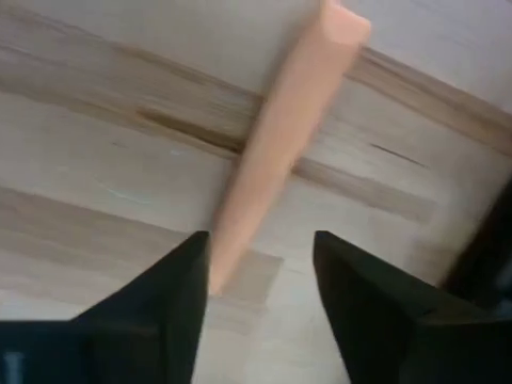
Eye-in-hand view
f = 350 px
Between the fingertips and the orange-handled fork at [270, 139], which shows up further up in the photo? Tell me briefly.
The orange-handled fork at [270, 139] is further up in the photo.

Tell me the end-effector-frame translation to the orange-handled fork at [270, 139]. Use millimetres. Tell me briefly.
It needs 2 millimeters to the right, 28 millimeters up and 32 millimeters forward.

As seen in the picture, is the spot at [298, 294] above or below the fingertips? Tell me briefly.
In the picture, the spot at [298, 294] is below the fingertips.

